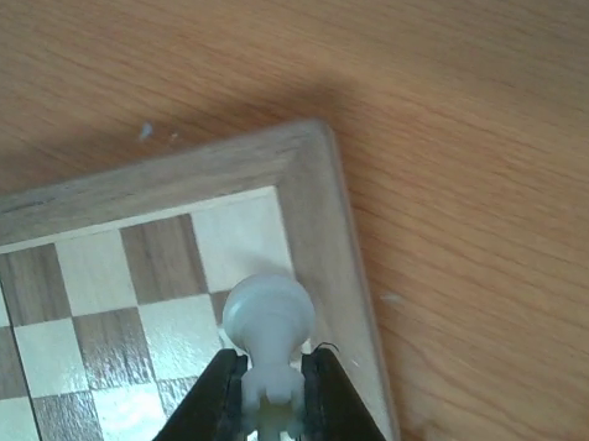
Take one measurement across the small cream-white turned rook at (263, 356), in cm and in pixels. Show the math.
Actual size ≈ 2.9 cm
Edge pixels: (254, 430), (274, 276)
Apparent size = √((274 − 254)² + (430 − 276)²) = 155 px
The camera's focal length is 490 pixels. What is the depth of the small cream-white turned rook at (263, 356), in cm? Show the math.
Distance from the camera = focal length × actual size ÷ apparent size = 490 × 2.9 ÷ 155 = 9.2 cm
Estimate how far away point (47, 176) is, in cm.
21.8
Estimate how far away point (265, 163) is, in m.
0.17
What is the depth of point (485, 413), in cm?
18.7
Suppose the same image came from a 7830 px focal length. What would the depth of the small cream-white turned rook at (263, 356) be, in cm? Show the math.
Distance from the camera = focal length × actual size ÷ apparent size = 7830 × 2.9 ÷ 155 = 146.5 cm
